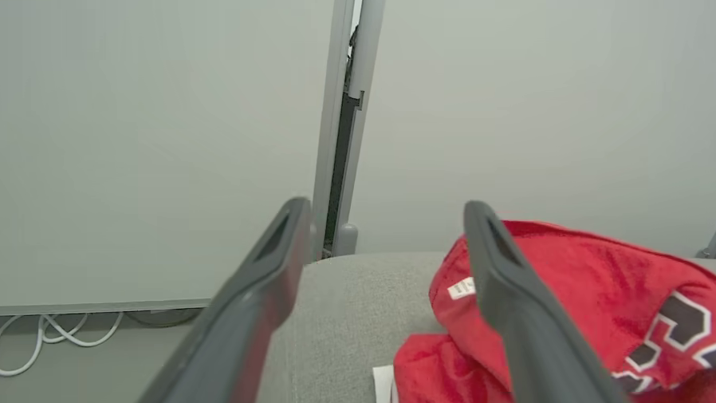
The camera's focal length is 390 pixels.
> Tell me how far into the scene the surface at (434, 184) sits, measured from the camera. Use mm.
767
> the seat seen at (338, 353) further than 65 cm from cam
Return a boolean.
False
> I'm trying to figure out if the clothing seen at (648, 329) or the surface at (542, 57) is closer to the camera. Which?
clothing seen at (648, 329)
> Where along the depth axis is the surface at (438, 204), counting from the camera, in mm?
790
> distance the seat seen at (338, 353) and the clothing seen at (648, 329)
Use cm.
22.9
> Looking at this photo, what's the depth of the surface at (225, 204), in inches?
27.4
